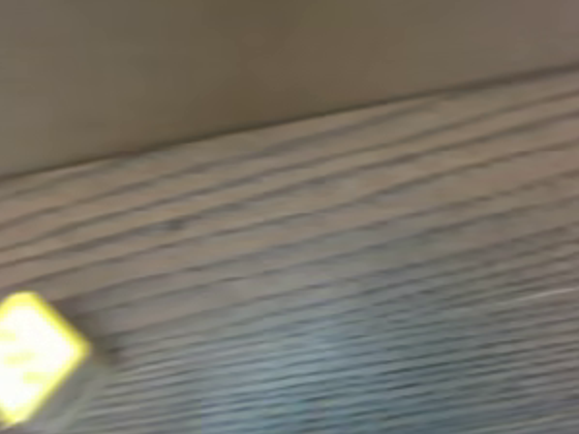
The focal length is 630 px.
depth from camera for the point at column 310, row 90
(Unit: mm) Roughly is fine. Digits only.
228

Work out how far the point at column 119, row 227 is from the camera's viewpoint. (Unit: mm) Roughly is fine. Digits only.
229

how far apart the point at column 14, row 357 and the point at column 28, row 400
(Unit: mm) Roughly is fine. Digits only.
14

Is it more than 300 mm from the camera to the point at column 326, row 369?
no

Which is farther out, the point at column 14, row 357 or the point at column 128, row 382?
point at column 128, row 382

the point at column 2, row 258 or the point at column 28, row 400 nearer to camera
point at column 28, row 400

